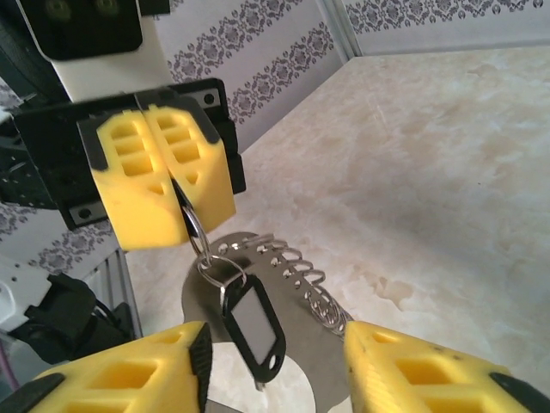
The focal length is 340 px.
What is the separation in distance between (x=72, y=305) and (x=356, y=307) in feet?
1.149

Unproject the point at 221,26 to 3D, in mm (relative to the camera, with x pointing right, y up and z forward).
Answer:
(-114, 388, 710)

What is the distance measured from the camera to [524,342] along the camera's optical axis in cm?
25.3

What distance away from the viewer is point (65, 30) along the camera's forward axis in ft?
0.464

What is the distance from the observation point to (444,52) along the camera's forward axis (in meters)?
0.610

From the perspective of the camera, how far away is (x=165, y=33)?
2.183 ft

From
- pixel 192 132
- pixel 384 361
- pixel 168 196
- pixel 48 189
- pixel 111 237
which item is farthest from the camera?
pixel 111 237

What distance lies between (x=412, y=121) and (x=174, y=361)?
1.746 ft

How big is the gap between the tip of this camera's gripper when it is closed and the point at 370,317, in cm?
26.6

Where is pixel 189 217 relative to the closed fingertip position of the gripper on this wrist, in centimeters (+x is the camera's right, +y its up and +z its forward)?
(-3.0, 3.3, 2.4)

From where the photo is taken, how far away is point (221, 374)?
0.376 m

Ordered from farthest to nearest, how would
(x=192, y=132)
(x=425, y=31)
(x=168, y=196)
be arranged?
(x=425, y=31), (x=192, y=132), (x=168, y=196)

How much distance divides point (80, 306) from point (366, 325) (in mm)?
454

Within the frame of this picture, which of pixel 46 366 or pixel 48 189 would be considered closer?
pixel 48 189

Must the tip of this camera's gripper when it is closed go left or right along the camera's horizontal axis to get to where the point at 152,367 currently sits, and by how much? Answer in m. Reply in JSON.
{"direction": "left", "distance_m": 0.026}

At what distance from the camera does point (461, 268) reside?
12.57 inches

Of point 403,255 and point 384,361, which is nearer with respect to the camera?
point 384,361

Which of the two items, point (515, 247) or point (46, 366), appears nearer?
point (515, 247)

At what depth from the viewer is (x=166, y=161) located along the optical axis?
12.8 cm

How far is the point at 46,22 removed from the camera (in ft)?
0.452

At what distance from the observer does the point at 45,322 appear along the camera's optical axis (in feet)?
1.286

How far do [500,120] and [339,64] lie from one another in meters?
0.530

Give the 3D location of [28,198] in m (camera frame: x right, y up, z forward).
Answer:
(-0.188, 0.009, 0.256)

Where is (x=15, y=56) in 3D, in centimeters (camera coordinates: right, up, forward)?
(-15.3, 9.0, 19.6)

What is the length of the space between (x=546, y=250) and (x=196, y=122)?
0.313 m

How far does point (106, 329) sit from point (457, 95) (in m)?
0.616

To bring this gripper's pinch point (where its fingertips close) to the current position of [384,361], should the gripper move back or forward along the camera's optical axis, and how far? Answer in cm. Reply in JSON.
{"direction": "back", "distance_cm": 2.5}
